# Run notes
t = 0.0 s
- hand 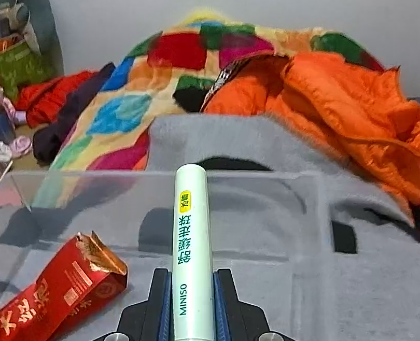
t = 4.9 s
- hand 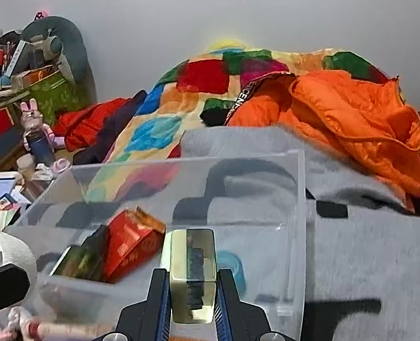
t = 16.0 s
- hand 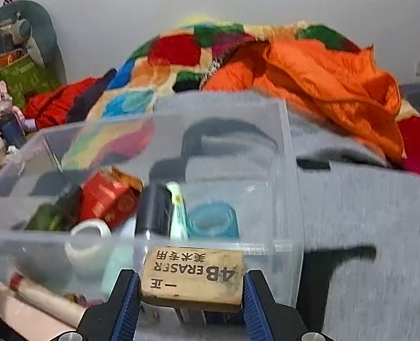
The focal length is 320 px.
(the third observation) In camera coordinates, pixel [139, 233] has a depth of 8.9 inches.
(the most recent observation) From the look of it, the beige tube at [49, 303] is 7.3 inches from the camera.
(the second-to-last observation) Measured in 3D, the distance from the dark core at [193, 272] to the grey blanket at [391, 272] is 8.0 inches.
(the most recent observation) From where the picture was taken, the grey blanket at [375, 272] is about 7.5 inches away.
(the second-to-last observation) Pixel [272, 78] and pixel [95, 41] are 62.9 inches apart.
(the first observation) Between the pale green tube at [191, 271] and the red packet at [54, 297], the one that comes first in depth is the pale green tube.
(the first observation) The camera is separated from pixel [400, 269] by 8.3 inches.
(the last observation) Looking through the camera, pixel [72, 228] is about 9.8 inches away.
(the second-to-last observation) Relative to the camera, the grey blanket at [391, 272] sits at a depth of 8.8 inches.
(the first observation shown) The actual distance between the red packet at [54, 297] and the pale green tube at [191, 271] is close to 6.0 inches.
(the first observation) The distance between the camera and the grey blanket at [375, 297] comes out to 7.5 inches.
